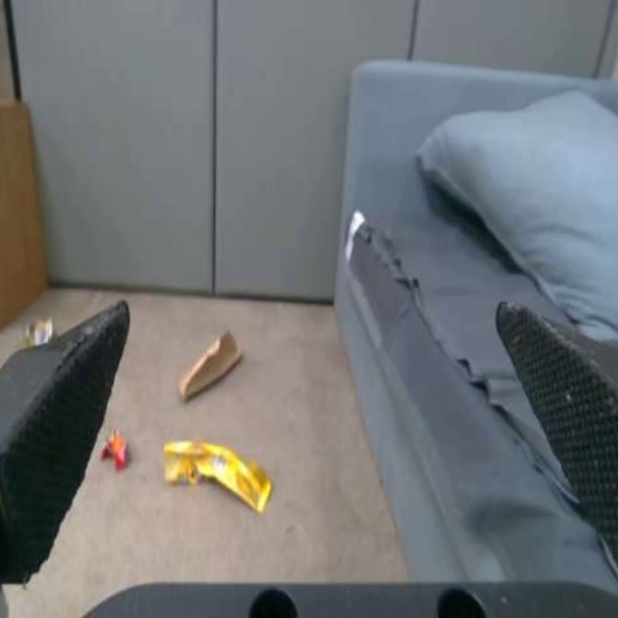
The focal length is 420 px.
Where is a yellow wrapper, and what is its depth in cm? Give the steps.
Location: (217, 469)
Endpoints: (164, 453), (271, 490)
Span in pixels = √((271 - 164)² + (490 - 453)²) = 113 px
Real span ≈ 19.3 cm
Depth = focal length · real span / span in pixels = 420 · 19.3 / 113 = 71.7 cm
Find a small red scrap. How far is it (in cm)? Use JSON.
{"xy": [114, 450], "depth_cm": 76.1}
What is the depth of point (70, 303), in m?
1.271
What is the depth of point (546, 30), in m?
1.158
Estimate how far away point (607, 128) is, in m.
0.791
